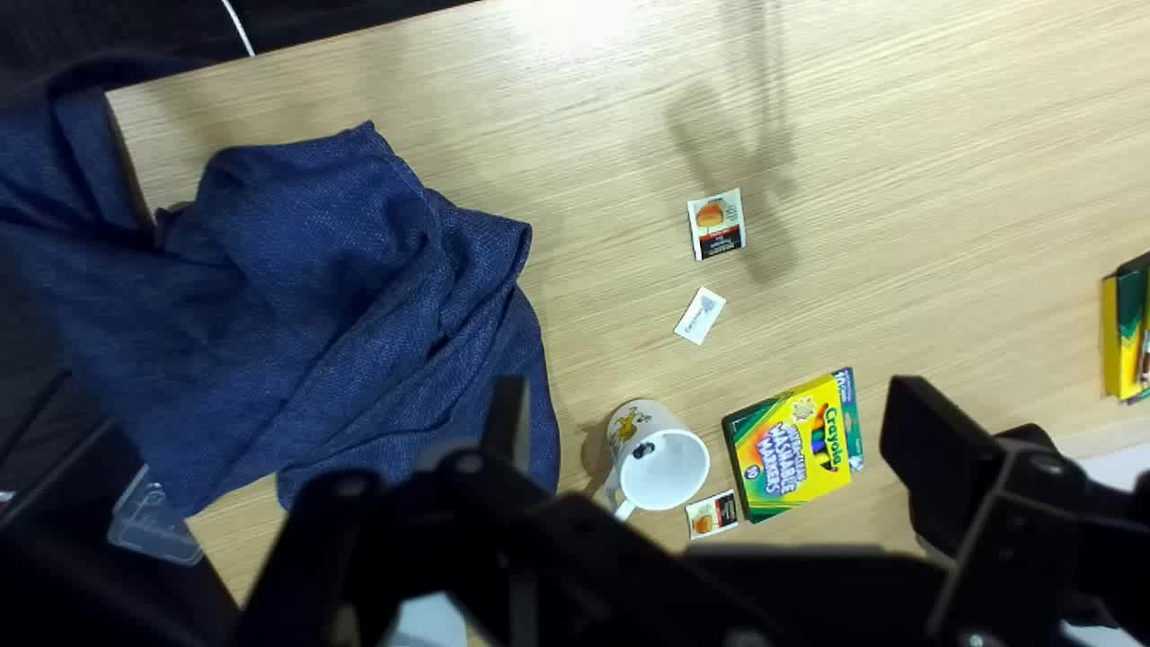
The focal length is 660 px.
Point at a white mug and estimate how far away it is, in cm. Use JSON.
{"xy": [660, 456], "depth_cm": 71.1}
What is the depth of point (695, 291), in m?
0.713
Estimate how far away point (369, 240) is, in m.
0.543
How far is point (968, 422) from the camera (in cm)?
13.1
